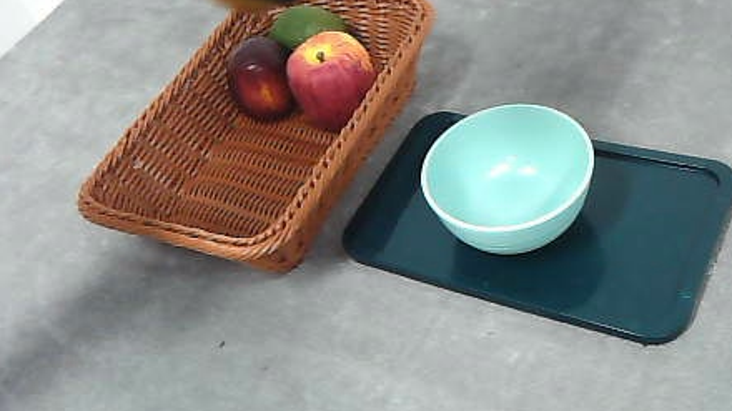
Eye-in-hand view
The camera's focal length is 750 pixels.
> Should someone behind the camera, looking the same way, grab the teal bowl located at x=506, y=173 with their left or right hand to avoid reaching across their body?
Right
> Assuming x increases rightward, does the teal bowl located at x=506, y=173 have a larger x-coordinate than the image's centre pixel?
Yes
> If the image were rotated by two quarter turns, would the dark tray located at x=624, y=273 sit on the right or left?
Left
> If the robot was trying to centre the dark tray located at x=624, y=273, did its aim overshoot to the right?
No
